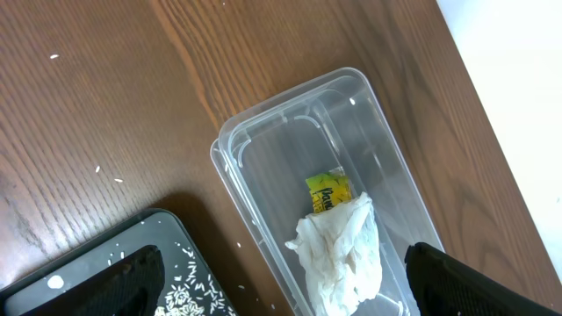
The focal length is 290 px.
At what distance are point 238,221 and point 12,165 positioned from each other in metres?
0.21

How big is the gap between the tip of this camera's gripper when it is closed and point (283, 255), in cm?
23.5

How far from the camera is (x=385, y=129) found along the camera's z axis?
0.803ft

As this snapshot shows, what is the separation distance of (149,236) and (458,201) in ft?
1.29

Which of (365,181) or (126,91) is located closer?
(126,91)

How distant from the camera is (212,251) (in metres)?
0.30

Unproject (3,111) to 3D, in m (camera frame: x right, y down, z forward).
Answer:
(-0.253, -0.043, 0.256)

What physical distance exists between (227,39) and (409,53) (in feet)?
0.79

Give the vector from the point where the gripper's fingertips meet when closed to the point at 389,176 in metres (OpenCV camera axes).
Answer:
(0.107, -0.016, 0.188)

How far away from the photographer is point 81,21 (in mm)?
275

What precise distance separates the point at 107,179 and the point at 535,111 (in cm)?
50.5

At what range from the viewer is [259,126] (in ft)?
1.04

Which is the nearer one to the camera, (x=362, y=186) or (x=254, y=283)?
(x=254, y=283)

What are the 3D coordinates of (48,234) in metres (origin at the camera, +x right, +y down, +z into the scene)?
(-0.217, 0.070, 0.262)

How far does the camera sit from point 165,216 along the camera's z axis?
0.28m

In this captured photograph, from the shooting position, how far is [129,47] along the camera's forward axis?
0.29m

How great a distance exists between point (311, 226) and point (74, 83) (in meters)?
0.27

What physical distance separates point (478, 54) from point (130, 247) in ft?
1.59

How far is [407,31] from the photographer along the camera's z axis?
1.254ft

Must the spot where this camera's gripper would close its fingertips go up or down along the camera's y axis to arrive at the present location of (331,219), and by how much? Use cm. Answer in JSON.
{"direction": "down", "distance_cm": 2.9}

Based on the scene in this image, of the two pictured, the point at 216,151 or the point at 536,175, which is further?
the point at 536,175

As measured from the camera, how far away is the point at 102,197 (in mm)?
274

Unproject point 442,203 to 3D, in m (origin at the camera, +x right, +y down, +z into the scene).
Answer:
(0.217, 0.060, 0.386)

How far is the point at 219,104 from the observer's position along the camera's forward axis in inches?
12.12

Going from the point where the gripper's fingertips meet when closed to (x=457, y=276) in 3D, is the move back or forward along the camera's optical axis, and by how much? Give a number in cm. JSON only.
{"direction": "back", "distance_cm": 2.7}
